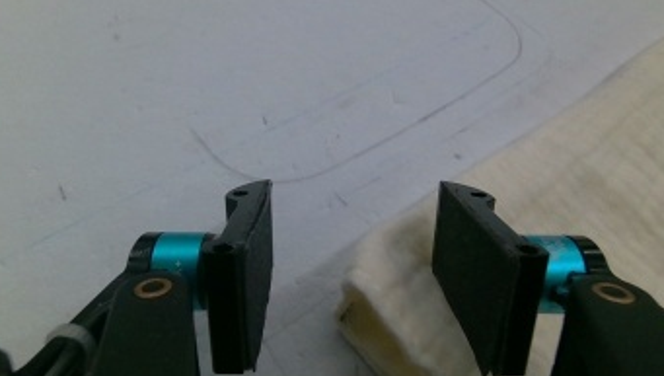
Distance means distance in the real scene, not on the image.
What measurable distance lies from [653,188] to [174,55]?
0.18 meters

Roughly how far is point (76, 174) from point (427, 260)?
0.347 feet

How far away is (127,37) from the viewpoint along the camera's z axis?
16.1 centimetres

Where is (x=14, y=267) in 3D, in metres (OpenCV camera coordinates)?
(-0.085, 0.021, 0.108)

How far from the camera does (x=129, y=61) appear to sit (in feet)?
0.51

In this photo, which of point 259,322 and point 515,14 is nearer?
point 259,322

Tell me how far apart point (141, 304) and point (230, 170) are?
0.250 ft

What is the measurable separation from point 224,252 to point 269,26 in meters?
0.13

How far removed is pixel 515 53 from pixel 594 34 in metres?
0.04

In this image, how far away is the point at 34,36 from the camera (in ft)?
0.52

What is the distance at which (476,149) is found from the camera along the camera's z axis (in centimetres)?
14.8

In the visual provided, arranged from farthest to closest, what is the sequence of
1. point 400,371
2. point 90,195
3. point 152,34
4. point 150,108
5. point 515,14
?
point 515,14 > point 152,34 > point 150,108 > point 90,195 > point 400,371

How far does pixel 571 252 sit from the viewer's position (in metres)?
0.08

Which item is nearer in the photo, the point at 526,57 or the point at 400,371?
the point at 400,371

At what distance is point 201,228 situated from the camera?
4.73 inches

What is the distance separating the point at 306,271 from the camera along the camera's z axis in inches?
4.58

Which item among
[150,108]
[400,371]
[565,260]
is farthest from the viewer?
[150,108]

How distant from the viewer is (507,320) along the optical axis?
2.81 inches

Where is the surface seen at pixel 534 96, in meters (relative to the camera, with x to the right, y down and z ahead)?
(0.077, -0.035, 0.165)

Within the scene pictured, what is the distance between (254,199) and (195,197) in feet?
0.14

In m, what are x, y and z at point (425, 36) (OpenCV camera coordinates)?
(0.039, -0.064, 0.180)

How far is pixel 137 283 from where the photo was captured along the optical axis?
0.213ft

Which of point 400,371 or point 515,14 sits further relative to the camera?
point 515,14
